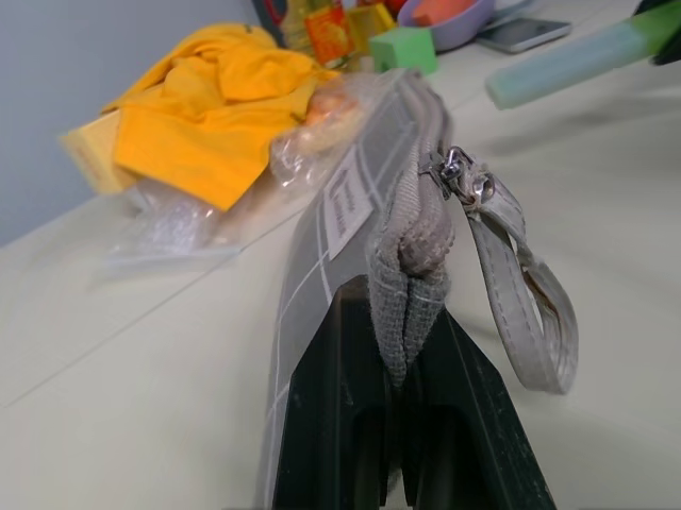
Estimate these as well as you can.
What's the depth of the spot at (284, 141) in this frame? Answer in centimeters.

34.8cm

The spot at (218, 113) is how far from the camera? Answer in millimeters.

378mm

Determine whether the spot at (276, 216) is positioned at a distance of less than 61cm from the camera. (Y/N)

Y

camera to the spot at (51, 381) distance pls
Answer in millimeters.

242mm

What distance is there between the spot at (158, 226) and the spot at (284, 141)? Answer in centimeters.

12.1cm

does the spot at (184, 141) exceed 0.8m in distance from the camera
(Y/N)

N

